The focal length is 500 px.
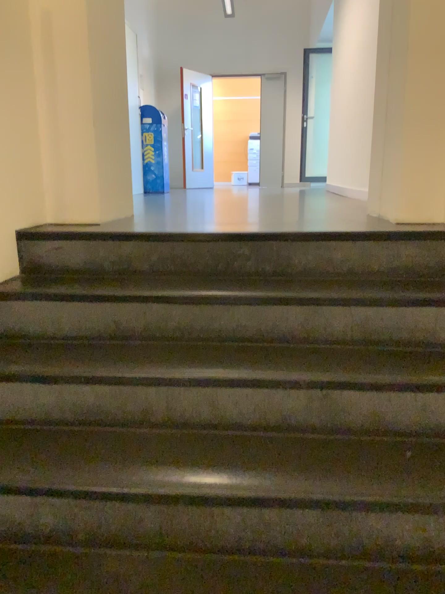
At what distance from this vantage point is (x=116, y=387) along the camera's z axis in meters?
1.41

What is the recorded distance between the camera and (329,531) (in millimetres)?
1145

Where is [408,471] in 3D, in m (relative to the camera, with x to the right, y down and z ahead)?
(0.45, 0.43, 1.19)

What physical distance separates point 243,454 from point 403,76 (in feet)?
5.31

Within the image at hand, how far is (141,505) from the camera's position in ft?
3.84

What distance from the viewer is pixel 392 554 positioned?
1.13 m

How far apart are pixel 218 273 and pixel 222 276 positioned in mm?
20

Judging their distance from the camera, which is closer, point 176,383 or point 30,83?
point 176,383

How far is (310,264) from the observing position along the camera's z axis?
5.94 feet

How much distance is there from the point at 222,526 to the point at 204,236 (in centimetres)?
101

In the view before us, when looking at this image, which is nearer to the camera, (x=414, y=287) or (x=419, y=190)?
(x=414, y=287)

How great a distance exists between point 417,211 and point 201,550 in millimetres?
1488

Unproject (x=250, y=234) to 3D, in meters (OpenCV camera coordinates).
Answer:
(0.11, -0.21, 1.82)

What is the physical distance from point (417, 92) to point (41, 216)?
5.20ft

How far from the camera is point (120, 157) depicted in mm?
2436

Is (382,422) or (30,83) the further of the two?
(30,83)

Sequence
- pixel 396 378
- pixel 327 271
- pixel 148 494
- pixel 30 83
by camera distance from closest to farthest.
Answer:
pixel 148 494 < pixel 396 378 < pixel 327 271 < pixel 30 83

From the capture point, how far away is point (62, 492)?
3.89 feet

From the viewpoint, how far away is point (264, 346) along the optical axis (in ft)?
5.07

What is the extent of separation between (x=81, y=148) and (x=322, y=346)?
128 cm

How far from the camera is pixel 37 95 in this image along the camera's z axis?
2035mm

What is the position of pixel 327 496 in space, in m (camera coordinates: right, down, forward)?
(0.24, 0.47, 1.12)

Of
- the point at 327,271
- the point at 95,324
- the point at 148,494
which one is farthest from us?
the point at 327,271
